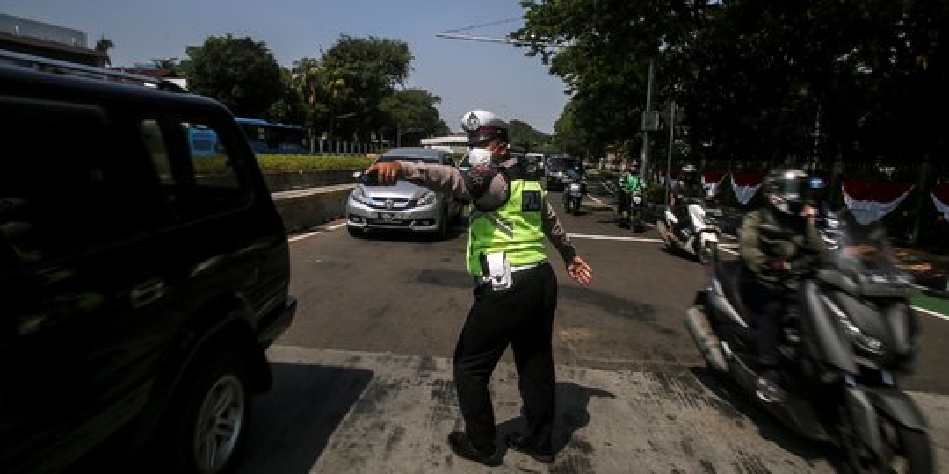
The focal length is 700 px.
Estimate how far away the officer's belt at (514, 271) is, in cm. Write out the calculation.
Endpoints: (475, 283), (547, 260)
Physical size ~ 36.8 cm
Size in pixels = sqrt((547 - 475)**2 + (283 - 260)**2) = 76 px
Distance = focal length * physical size / size in pixels = 700 * 36.8 / 76 = 338.9 cm
